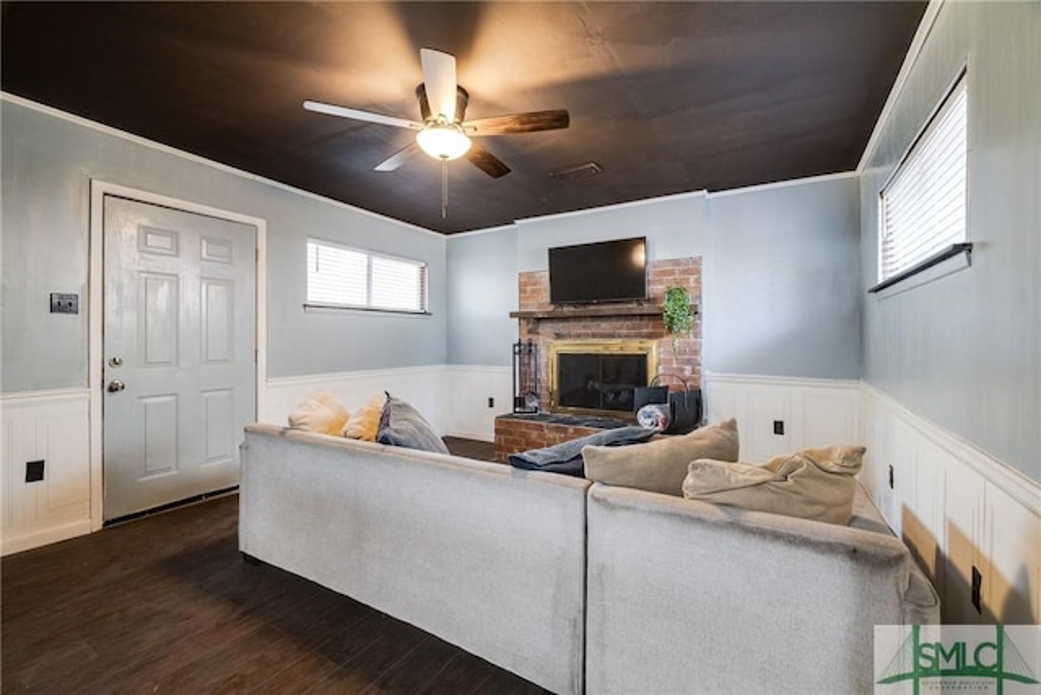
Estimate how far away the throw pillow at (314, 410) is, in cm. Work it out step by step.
Opposite edges: (288, 417), (349, 417)
Physical size ≈ 30.5 cm
Apparent size = 349 − 288 = 61 px
Focal length ≈ 460 px
Depth = focal length × physical size / apparent size = 460 × 30.5 / 61 = 230.0 cm
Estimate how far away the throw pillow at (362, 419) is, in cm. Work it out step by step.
Opposite edges: (383, 391), (371, 441)
Physical size ≈ 23.5 cm
Apparent size = √((383 − 371)² + (441 − 391)²) = 51 px
Depth = focal length × physical size / apparent size = 460 × 23.5 / 51 = 212.0 cm
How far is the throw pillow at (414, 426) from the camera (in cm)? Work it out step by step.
Opposite edges: (376, 439), (449, 452)
Physical size ≈ 31.9 cm
Apparent size = √((449 − 376)² + (452 − 439)²) = 74 px
Depth = focal length × physical size / apparent size = 460 × 31.9 / 74 = 198.3 cm
